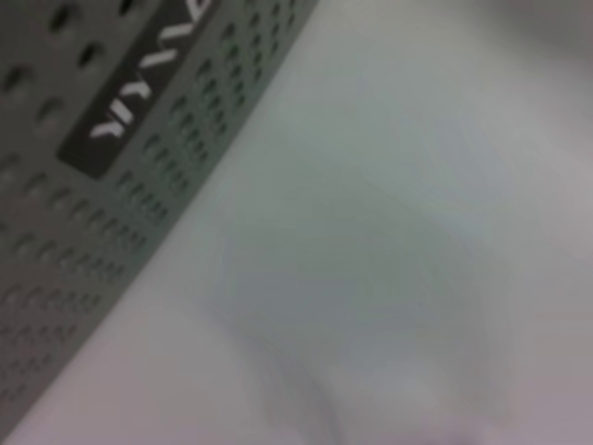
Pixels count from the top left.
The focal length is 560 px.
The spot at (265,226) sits 202 millimetres from the camera.
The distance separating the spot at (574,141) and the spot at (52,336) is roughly 188 millimetres.
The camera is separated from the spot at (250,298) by 199 millimetres.
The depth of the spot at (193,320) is 197 millimetres.
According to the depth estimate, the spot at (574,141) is 211 millimetres from the camera.
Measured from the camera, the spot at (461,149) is 209 millimetres away.
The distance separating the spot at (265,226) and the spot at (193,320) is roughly 41 millimetres.
